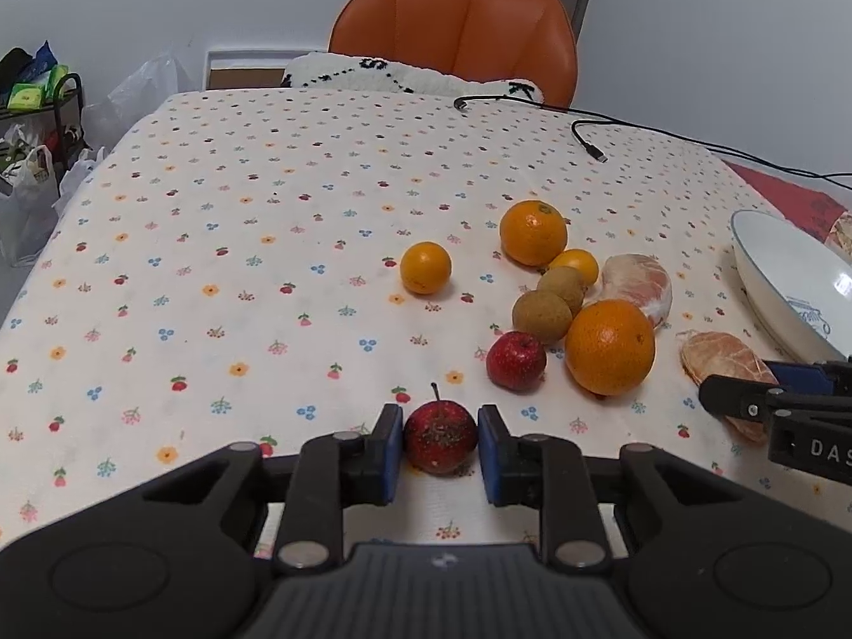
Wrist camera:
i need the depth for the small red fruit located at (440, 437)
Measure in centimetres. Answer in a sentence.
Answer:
From where the picture was taken, the small red fruit located at (440, 437) is about 14.4 centimetres away.
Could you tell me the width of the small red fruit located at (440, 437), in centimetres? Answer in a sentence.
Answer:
To grasp the small red fruit located at (440, 437), the gripper must open about 2.5 centimetres.
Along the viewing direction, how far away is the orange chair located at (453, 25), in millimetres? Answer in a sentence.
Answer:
The z-distance from the camera to the orange chair located at (453, 25) is 835 millimetres.
